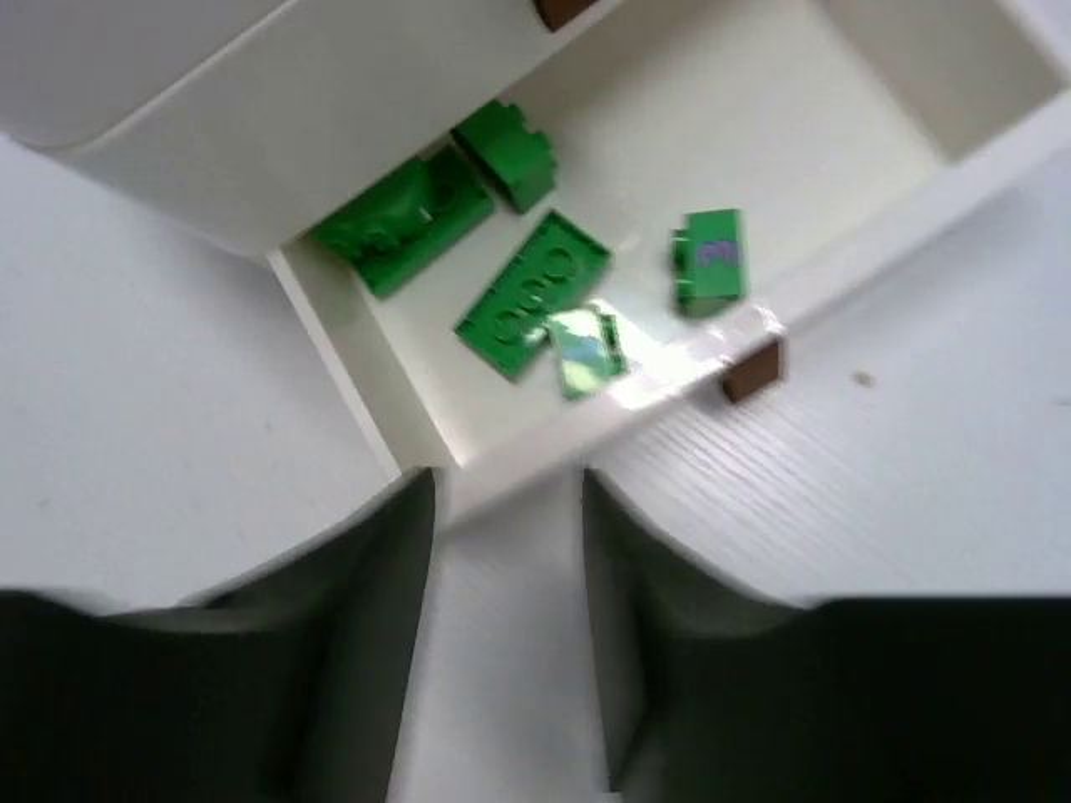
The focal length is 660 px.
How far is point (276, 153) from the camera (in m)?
0.182
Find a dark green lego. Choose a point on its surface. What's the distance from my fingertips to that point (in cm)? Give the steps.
Where the fingertips would meet: pixel (508, 484), depth ≈ 14.9 cm
Dark green lego: pixel (559, 263), depth ≈ 27.2 cm
Forward = object depth - fingertip depth = 27.2 - 14.9 = 12.3 cm
Right of the fingertips ≈ 1.6 cm
Down from the fingertips ≈ -7.8 cm
Total distance = √(forward² + right² + down²) = √(12.3² + 1.6² + (-7.8)²) = 14.7 cm
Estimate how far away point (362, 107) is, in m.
0.184
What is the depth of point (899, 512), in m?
0.254
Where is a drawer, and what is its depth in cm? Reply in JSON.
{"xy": [857, 124], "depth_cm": 26.6}
